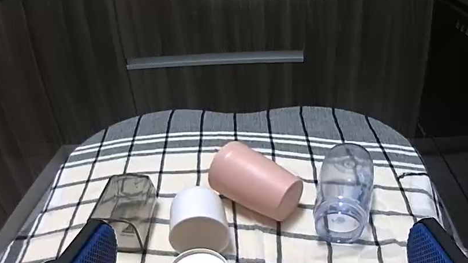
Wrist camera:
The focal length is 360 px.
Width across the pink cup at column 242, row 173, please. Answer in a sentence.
That'd be about 65 mm.
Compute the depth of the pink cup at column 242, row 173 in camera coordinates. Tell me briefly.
Around 435 mm.
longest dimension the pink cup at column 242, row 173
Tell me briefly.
120 mm or so.
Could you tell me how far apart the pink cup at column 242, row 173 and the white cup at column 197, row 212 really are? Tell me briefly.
88 mm or so.
